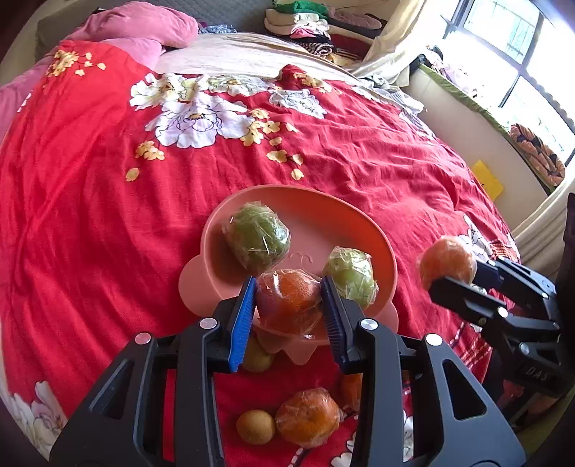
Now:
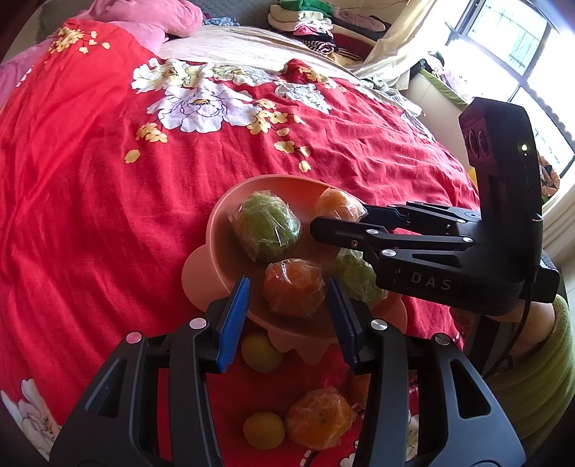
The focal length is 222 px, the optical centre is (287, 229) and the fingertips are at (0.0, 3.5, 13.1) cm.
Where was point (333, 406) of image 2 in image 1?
[320, 406]
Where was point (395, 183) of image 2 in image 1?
[391, 185]
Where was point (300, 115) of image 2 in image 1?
[293, 123]
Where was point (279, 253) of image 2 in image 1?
[268, 261]
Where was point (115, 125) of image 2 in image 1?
[116, 144]
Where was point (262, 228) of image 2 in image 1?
[251, 238]
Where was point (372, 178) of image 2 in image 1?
[365, 181]
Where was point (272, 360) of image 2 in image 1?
[263, 360]
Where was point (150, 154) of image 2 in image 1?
[148, 172]
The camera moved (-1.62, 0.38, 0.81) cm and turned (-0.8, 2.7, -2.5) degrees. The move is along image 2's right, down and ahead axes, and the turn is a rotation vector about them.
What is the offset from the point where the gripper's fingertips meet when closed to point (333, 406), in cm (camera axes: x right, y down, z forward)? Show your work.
In image 1: (320, 406)
Lens distortion: too large to triangulate
Depth ≈ 9.8 cm
Right of the camera ≈ 2.8 cm
Down from the camera ≈ 10.5 cm
From the fingertips = (right, down, depth) − fingertips = (2.8, 10.5, 9.8) − (0.0, 3.5, 13.1) = (2.8, 7.0, -3.3) cm
If I closed now, would that point be between the fingertips? no
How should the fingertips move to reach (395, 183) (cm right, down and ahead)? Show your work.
In image 1: (391, 185)
Lens distortion: too large to triangulate
Depth ≈ 26.4 cm
Right of the camera ≈ 14.4 cm
Down from the camera ≈ -6.1 cm
From the fingertips = (right, down, depth) − fingertips = (14.4, -6.1, 26.4) − (0.0, 3.5, 13.1) = (14.4, -9.6, 13.3) cm
If I closed now, would that point be between the fingertips? no
